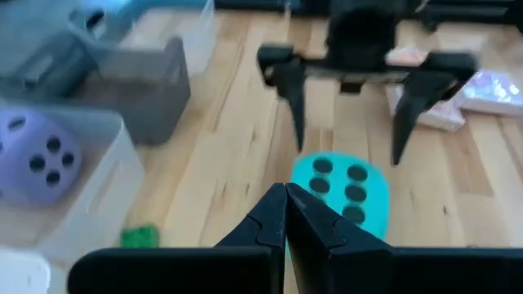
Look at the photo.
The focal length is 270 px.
**Question:** Does aligning the hand with the purple die at [41, 153] involve moving right? Return JSON.
**Answer:** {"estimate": false}

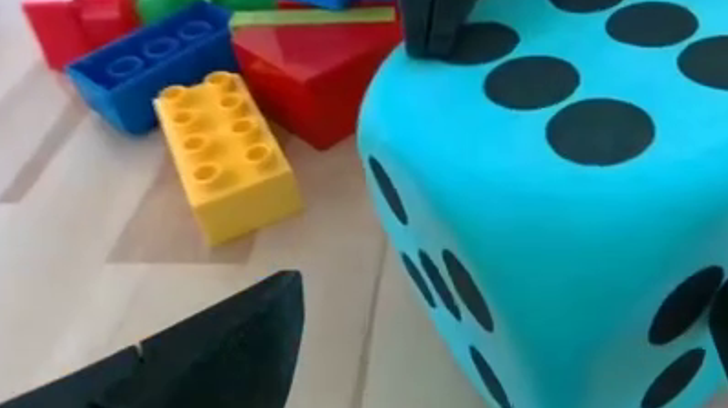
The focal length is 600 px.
**Question:** Does aligning the hand with the die at [610, 160] involve moving right? Return JSON.
**Answer:** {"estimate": true}

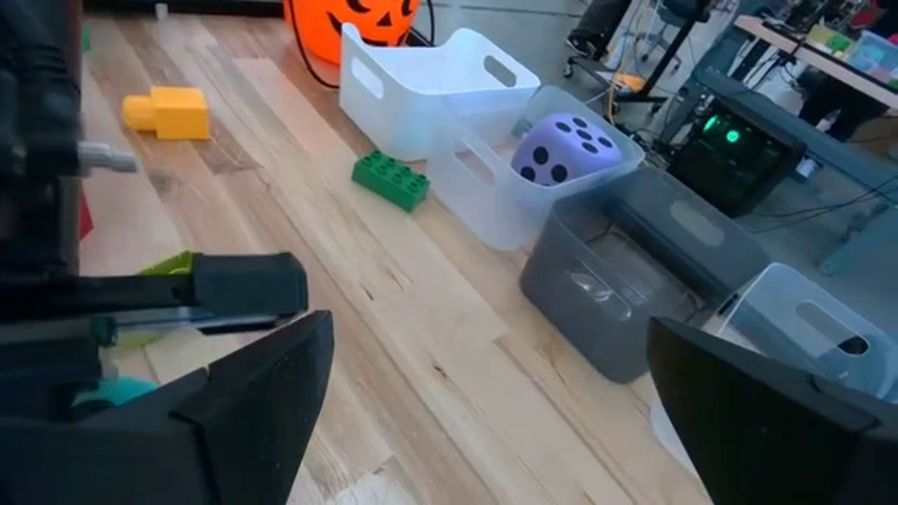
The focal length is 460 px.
**Question:** Does aligning the hand with the purple die involve moving right? Return JSON.
**Answer:** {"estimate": true}

